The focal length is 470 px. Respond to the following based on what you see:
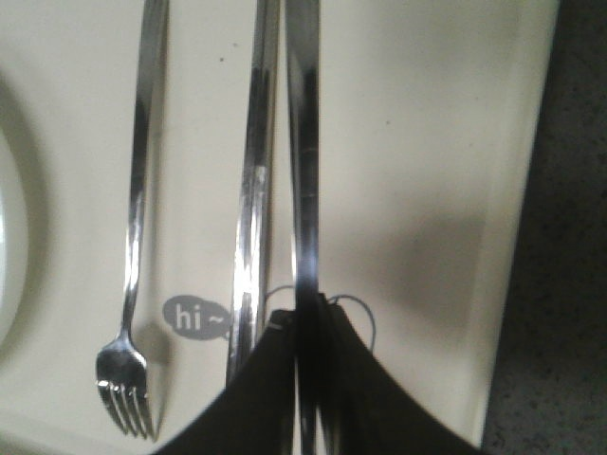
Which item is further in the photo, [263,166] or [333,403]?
[263,166]

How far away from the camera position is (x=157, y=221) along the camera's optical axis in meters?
0.20

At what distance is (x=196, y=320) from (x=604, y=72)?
17.3 cm

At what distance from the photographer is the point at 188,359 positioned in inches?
7.84

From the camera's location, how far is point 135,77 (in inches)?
7.69

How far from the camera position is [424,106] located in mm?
164

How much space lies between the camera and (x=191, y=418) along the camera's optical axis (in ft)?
0.66

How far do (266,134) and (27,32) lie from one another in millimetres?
122

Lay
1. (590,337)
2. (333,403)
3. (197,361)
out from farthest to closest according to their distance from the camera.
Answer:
(197,361), (590,337), (333,403)

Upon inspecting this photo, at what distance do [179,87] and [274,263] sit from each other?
0.266 ft

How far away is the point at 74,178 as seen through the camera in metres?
0.21

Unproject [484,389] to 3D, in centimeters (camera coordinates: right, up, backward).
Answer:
(6.5, -6.1, -16.6)

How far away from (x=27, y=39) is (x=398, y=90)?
16.5cm

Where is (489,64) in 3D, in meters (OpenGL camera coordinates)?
(0.063, 0.051, -0.158)

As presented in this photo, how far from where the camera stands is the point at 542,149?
15.7 cm

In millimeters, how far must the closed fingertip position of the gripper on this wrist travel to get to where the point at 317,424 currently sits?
26

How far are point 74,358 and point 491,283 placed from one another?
0.18 metres

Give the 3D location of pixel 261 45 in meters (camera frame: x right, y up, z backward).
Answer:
(-0.015, 0.065, -0.179)

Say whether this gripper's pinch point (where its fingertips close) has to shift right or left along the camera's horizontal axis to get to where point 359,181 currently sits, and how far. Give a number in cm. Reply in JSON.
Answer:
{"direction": "right", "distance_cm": 1.9}

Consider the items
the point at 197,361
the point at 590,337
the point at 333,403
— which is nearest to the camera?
the point at 333,403

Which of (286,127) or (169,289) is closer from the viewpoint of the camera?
(286,127)

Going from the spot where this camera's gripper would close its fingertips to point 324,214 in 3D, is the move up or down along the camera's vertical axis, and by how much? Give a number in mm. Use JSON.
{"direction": "up", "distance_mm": 33}

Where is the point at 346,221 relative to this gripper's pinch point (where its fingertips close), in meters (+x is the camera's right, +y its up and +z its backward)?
(0.014, 0.030, -0.059)

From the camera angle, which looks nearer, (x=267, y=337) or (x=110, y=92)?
(x=267, y=337)

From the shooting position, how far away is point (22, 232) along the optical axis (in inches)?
8.19

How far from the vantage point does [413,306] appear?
170 mm

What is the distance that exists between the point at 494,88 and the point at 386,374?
0.11m
